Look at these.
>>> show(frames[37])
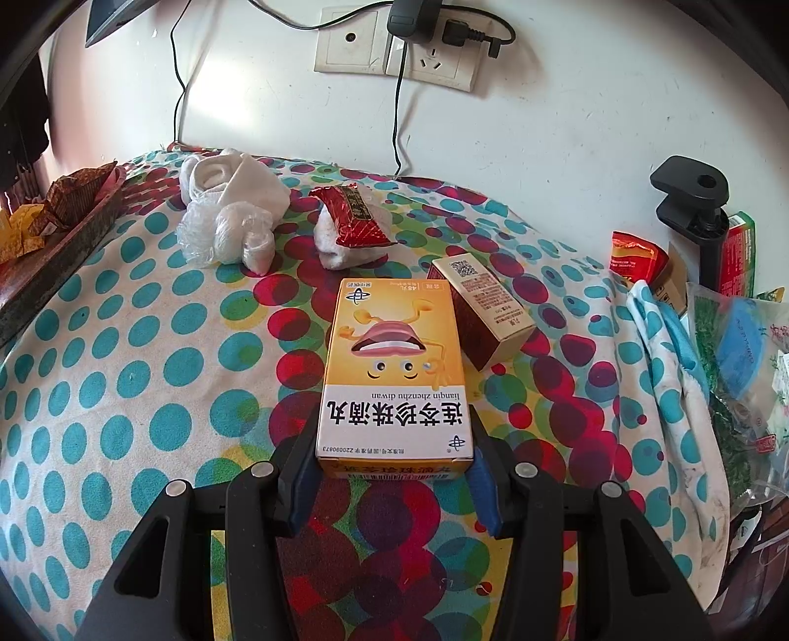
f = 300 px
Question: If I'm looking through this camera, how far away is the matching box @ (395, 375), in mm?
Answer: Depth: 108 millimeters.

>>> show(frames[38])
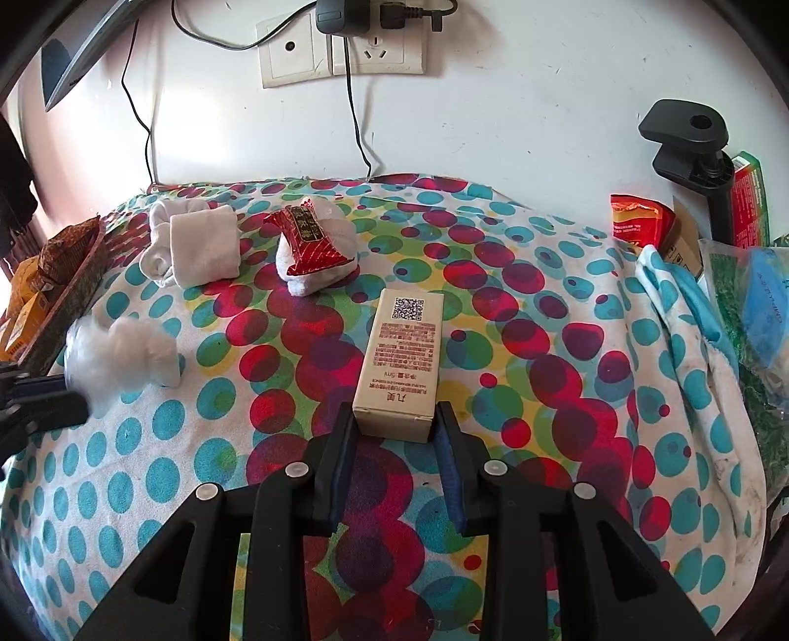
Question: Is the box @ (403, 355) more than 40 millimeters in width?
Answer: no

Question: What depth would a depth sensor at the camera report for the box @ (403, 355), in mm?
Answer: Estimated at 116 millimeters.

